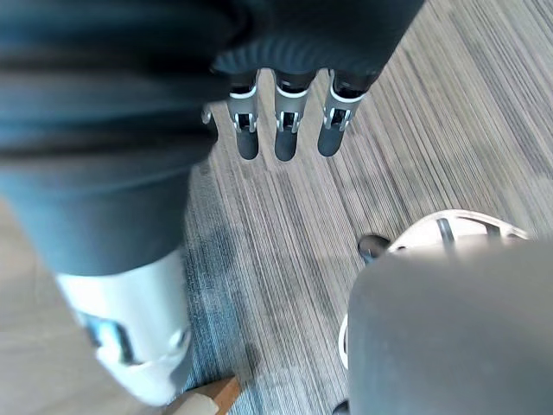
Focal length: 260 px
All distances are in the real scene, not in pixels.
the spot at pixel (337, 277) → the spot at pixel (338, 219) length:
13.0 cm
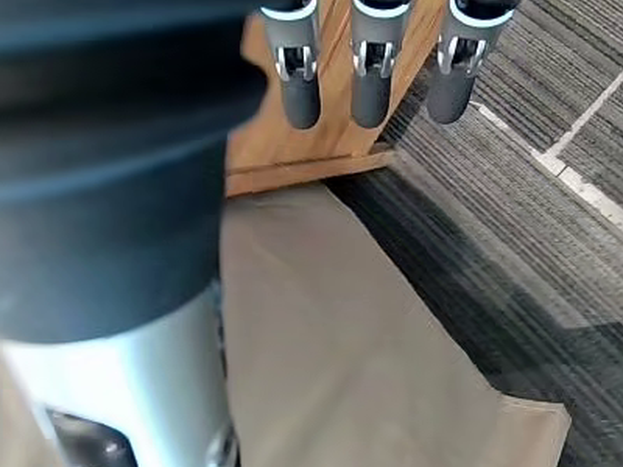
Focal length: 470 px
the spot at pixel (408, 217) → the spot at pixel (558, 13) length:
33.0 cm
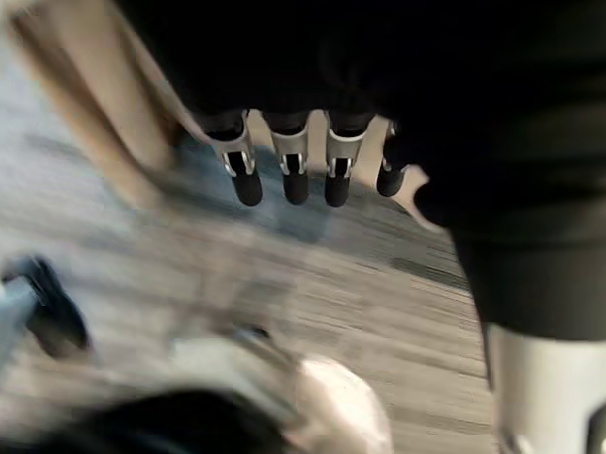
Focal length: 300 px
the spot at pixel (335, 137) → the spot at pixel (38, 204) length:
60.6 cm
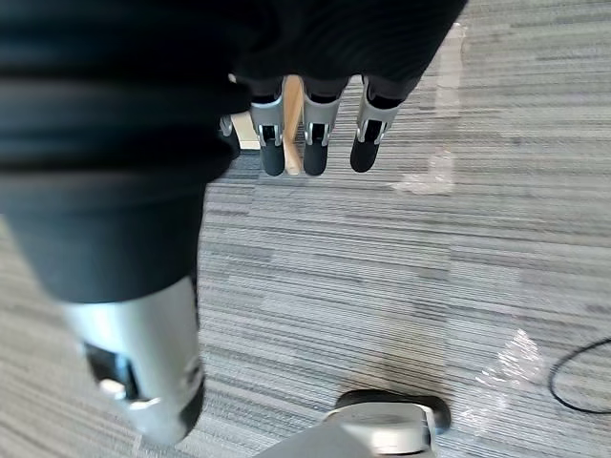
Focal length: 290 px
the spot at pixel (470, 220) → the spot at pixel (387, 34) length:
60.6 cm
